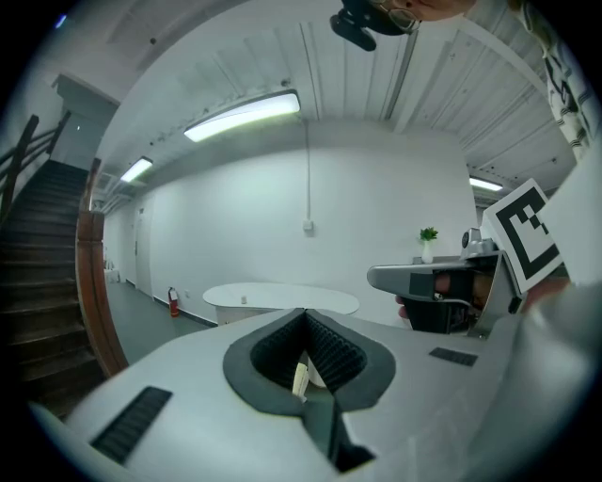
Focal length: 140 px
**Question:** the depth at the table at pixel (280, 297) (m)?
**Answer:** That's 1.046 m.

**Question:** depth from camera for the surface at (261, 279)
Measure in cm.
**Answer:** 147.9 cm from the camera.

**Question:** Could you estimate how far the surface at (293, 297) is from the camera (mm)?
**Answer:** Approximately 1072 mm.

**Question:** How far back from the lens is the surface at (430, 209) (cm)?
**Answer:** That's 119.4 cm.

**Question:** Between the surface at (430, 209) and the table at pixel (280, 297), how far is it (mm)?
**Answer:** ~1714 mm

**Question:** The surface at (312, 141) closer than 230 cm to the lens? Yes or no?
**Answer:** Yes

